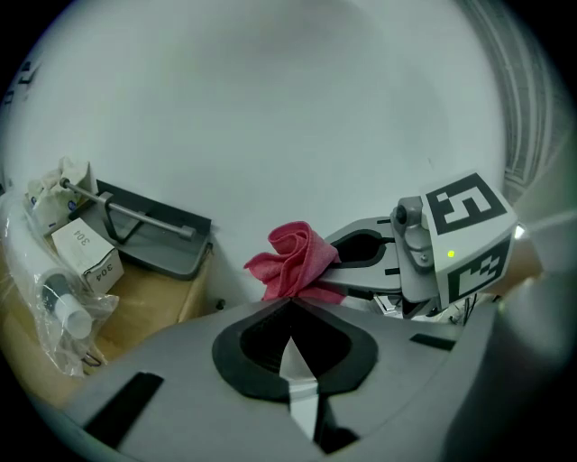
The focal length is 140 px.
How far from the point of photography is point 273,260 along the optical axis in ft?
0.412

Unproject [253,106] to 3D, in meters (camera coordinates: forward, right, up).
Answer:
(0.154, -0.052, 0.180)

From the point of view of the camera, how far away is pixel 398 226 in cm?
11.4

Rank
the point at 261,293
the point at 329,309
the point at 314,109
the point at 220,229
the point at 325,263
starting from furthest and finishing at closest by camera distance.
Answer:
the point at 261,293 → the point at 220,229 → the point at 314,109 → the point at 325,263 → the point at 329,309

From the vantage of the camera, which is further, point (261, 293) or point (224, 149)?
point (261, 293)

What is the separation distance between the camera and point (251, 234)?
0.829 feet

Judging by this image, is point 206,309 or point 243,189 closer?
point 243,189

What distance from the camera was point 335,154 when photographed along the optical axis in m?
0.208

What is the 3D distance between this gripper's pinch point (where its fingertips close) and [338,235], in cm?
9.1

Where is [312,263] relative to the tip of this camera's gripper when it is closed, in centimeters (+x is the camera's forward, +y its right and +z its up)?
(0.5, 1.2, 2.4)

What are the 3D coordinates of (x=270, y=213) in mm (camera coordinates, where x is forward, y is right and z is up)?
(240, -33, 29)

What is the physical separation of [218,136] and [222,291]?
0.334 m

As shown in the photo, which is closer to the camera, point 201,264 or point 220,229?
point 201,264

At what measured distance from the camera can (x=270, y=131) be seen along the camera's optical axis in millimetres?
177

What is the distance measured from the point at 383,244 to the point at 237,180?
0.218 meters

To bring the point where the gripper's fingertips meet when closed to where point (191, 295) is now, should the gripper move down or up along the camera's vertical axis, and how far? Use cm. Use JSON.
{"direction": "down", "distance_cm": 3.7}

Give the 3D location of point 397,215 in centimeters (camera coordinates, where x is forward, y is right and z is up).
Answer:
(11.6, 10.9, 1.5)

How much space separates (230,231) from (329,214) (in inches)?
7.56

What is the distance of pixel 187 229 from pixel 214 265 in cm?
16.6

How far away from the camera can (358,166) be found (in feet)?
0.727

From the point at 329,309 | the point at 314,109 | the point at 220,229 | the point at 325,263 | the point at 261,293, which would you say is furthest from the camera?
the point at 261,293

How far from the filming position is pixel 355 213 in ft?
0.876

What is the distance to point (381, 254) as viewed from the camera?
0.116 m

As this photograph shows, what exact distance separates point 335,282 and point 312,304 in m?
0.039

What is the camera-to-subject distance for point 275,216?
0.243m

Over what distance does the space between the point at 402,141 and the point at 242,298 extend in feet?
1.737

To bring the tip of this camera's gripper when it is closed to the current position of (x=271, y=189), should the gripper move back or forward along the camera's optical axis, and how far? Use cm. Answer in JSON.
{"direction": "forward", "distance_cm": 11.0}
